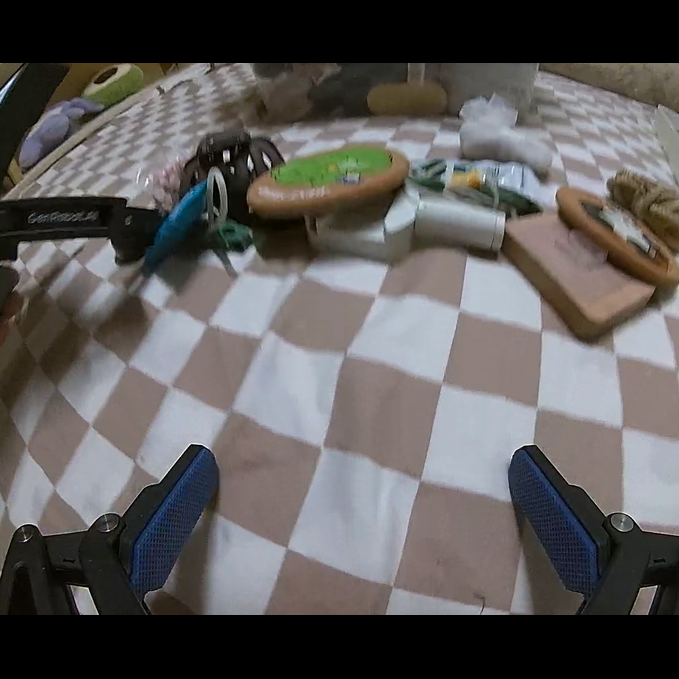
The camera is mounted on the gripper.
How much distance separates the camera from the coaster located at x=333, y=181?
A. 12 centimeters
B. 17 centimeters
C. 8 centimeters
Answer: B
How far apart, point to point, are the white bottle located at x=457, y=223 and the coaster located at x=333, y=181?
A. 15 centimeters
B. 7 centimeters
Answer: B
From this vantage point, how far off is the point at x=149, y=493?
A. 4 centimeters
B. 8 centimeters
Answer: B
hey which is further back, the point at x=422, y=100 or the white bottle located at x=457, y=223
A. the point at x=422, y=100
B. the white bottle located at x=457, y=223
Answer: A
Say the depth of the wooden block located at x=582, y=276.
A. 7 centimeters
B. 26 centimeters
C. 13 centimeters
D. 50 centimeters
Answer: C
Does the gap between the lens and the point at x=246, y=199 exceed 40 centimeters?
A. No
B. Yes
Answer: A
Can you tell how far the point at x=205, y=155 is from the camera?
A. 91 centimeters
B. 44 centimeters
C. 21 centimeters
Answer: C
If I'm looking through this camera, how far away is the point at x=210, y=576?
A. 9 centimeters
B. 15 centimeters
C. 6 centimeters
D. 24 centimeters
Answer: A
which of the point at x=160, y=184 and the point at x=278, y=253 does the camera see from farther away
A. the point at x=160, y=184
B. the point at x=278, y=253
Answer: A
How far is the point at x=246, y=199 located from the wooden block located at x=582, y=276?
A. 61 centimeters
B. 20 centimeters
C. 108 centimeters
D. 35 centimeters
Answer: B
